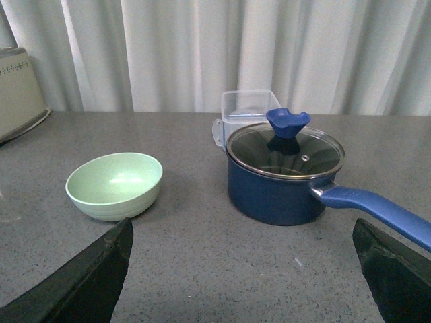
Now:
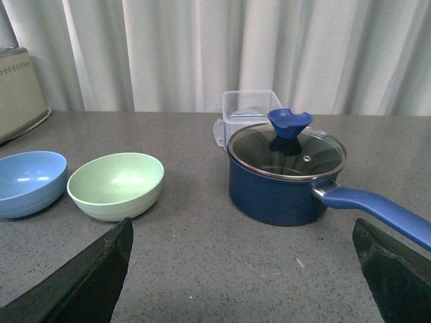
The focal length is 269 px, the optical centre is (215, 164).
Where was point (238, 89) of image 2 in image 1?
[236, 89]
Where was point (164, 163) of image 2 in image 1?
[163, 163]
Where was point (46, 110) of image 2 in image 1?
[45, 110]
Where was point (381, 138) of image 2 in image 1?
[380, 138]
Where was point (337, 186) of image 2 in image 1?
[335, 186]
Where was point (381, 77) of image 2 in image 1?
[379, 76]
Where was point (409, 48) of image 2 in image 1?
[407, 48]
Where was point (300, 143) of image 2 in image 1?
[298, 143]
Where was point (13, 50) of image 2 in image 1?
[11, 50]
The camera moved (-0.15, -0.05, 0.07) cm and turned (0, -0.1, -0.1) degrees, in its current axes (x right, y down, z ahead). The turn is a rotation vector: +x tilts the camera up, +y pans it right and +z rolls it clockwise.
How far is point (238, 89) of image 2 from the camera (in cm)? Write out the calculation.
Same point in image 1: (236, 89)
Lens distortion: small
Without the rotation = (236, 89) rotated by (0, 0.1, 0.1) degrees = (237, 89)
Shift in x = 237 - 238 = -1 px, too small to triangulate
Depth ~ 75.2 cm
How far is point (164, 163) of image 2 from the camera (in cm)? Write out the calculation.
Same point in image 1: (163, 163)
Lens distortion: small
Without the rotation = (163, 163) rotated by (0, 0.1, 0.1) degrees = (163, 163)
Shift in x = 163 - 164 = -1 px, too small to triangulate
Depth ~ 52.2 cm
